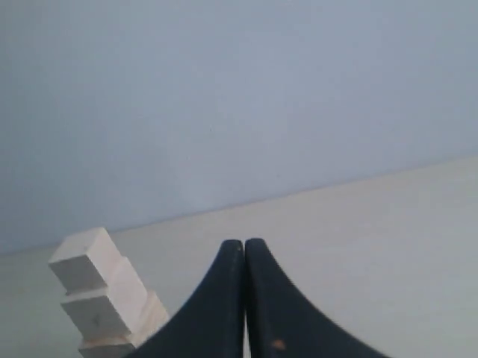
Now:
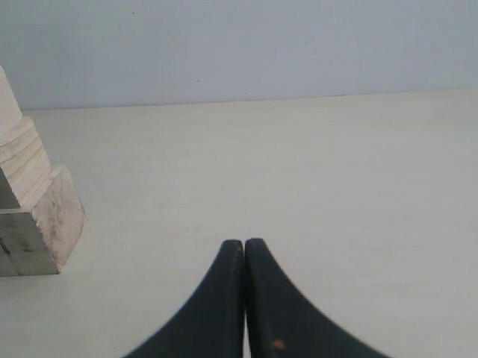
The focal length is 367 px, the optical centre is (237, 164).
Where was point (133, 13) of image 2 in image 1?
[214, 133]
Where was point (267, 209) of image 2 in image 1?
[388, 336]
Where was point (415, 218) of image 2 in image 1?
out of view
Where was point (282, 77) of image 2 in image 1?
[366, 159]
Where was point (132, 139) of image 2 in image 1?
hidden
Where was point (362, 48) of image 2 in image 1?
[448, 117]
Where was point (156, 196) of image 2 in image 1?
hidden
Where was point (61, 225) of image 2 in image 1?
out of view
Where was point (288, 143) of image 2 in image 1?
[391, 240]
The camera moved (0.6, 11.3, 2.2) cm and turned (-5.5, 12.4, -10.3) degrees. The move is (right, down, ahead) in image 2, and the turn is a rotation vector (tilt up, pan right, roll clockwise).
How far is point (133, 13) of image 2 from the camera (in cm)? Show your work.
In image 1: (214, 133)
Lens distortion: small
Without the rotation = (214, 133) rotated by (5.5, -12.4, 10.3) degrees = (141, 84)
Shift in y = 84 - 13 = 71 px
Pixels from centre = 84 - 164 = -80 px
Depth = (focal length * move down - pixels from centre * move ahead) / shift = (367 * 11.3 - (-80) * 2.2) / 71 = (4147.1 - (-176)) / 71 = 4323.1 / 71 = 60.9 cm
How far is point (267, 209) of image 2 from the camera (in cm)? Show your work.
In image 1: (388, 336)
Lens distortion: small
Without the rotation = (388, 336) rotated by (5.5, -12.4, 10.3) degrees = (271, 302)
Shift in y = 302 - 209 = 93 px
Pixels from centre = 302 - 164 = 138 px
Depth = (focal length * move down - pixels from centre * move ahead) / shift = (367 * 11.3 - 138 * 2.2) / 93 = (4147.1 - 303.6) / 93 = 3843.5 / 93 = 41.3 cm
